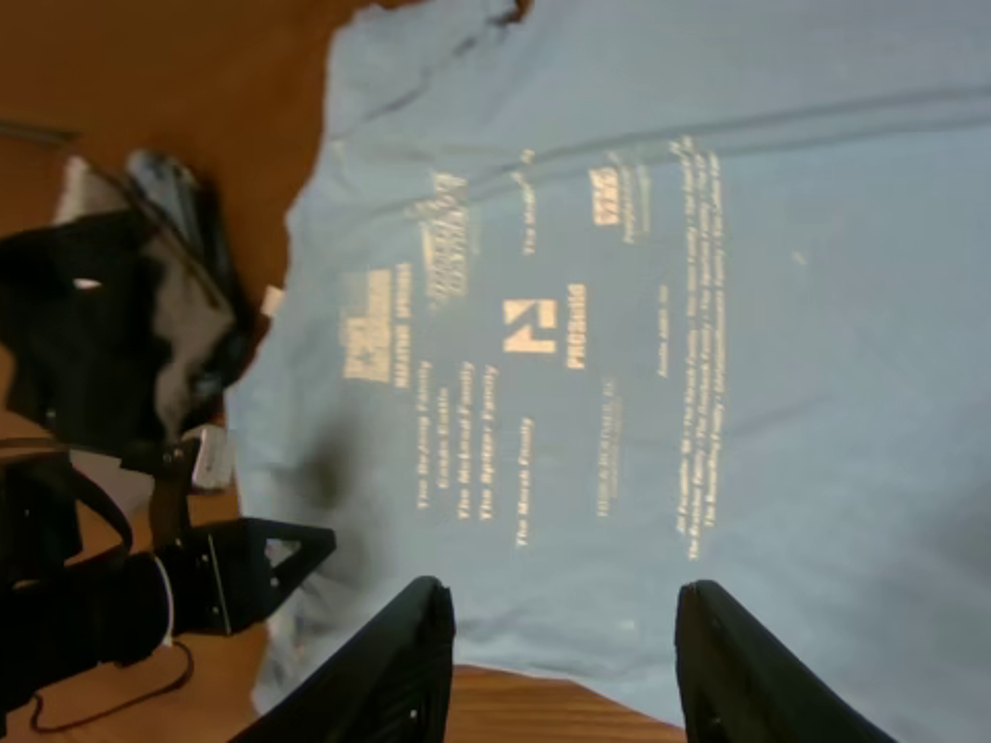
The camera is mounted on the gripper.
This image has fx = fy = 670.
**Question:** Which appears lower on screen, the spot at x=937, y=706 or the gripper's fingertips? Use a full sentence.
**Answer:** The spot at x=937, y=706 is lower in the camera image.

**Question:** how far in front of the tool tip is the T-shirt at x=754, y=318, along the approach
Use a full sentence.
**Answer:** Along the tool axis, the T-shirt at x=754, y=318 sits beyond the tool tip by 28.9 centimetres.

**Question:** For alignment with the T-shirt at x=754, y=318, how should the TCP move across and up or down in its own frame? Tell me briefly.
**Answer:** Move 10.8 centimetres to the right and 6.1 centimetres down.

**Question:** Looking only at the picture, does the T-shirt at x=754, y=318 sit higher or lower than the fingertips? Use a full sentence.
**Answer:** In the picture, the T-shirt at x=754, y=318 appears higher than the fingertips.

